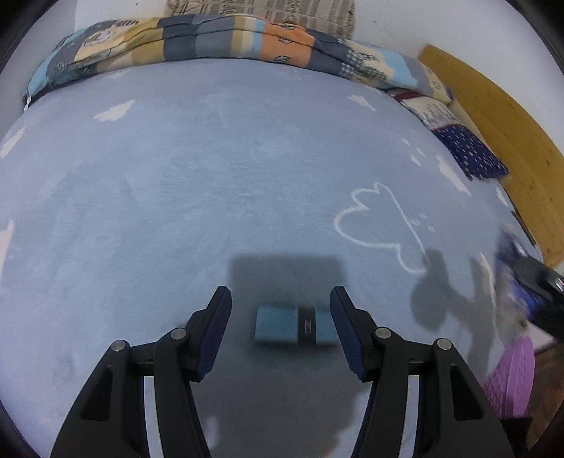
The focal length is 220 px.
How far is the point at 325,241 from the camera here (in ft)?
0.597

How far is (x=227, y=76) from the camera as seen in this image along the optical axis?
1.216ft

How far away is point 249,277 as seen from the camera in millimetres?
150

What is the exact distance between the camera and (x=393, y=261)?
190 mm

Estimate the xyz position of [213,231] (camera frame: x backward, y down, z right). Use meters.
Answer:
(-0.162, -0.003, -0.052)

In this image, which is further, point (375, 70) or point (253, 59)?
point (375, 70)

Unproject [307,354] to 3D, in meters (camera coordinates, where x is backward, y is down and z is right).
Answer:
(-0.129, 0.080, 0.018)

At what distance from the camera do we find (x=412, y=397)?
0.120 meters

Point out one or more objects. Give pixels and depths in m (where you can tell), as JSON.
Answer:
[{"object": "blue bed sheet", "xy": [212, 176], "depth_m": 0.193}, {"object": "wooden headboard", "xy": [494, 123]}, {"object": "patchwork quilt", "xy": [212, 39]}, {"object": "purple perforated basket", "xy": [511, 381]}, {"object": "black band", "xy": [306, 326]}, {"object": "wrapper", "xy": [515, 282]}]

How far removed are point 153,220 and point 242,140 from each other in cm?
14.1

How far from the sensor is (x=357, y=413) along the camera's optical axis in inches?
4.35

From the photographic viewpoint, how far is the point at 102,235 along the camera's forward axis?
0.134 meters

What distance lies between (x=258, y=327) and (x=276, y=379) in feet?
0.122

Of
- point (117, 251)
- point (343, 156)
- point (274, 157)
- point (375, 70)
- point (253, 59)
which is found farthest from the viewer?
point (375, 70)

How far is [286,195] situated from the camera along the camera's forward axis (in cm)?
20.0

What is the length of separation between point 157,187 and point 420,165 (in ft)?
1.406

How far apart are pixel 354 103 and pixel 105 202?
54.3 cm
